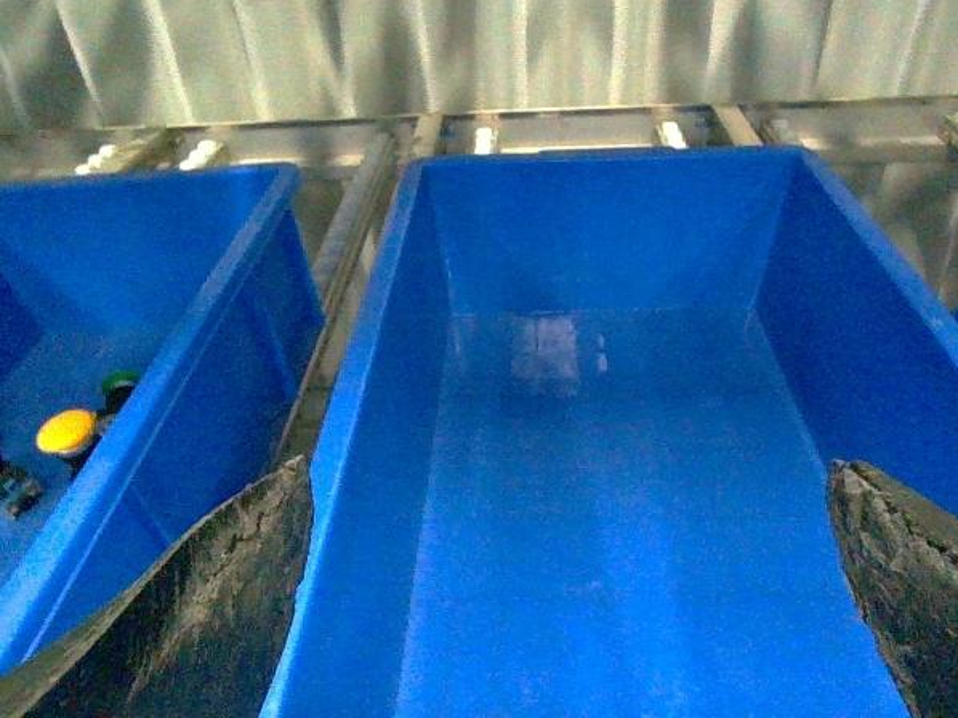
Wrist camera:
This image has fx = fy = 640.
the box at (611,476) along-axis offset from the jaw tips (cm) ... 30.8
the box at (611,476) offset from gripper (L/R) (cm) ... right 6.8
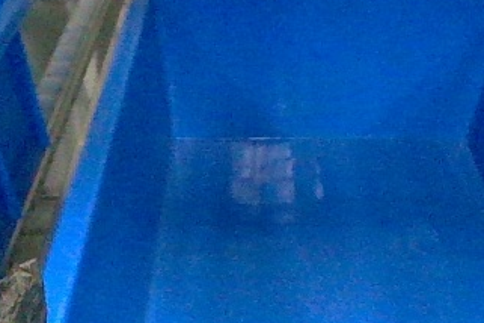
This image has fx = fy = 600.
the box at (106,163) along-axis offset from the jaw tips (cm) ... 25.9
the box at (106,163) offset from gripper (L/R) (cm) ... left 9.2
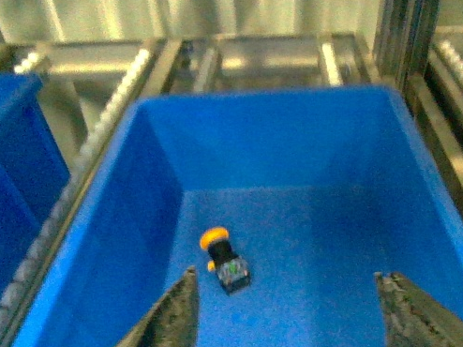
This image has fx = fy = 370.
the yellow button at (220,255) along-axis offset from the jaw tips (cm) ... 29.6
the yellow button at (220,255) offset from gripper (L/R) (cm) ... left 5.9
